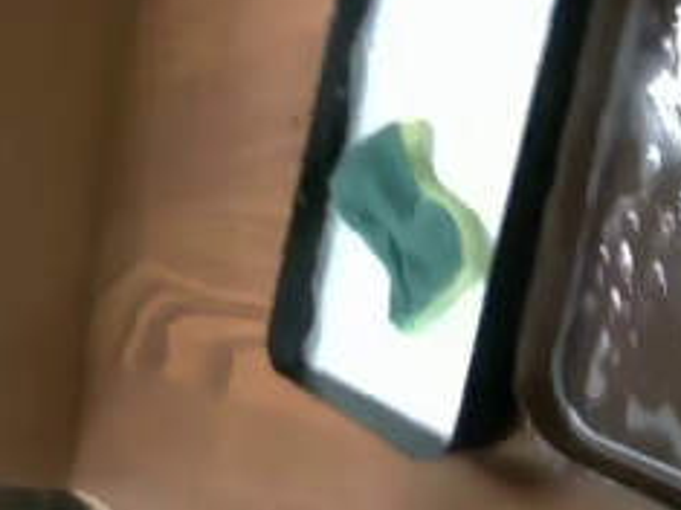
line length the sponge seen at x=407, y=224 to the spot at pixel x=114, y=201 (metres) = 0.530
range the spot at pixel x=607, y=99 to the spot at pixel x=447, y=114 (metres) = 0.103
which nearer the spot at pixel x=114, y=201 or the spot at pixel x=424, y=68 = spot at pixel x=424, y=68
camera-nearest of the spot at pixel x=195, y=73 and the sponge seen at x=407, y=224 = sponge seen at x=407, y=224
Euclidean the spot at pixel x=305, y=30–the spot at pixel x=195, y=73 (metres) = 0.181
the spot at pixel x=607, y=99 z-depth (metres) = 0.429
depth of the spot at pixel x=447, y=114 (metres) = 0.511
more remote of the spot at pixel x=305, y=30 and the spot at pixel x=15, y=68 = spot at pixel x=15, y=68
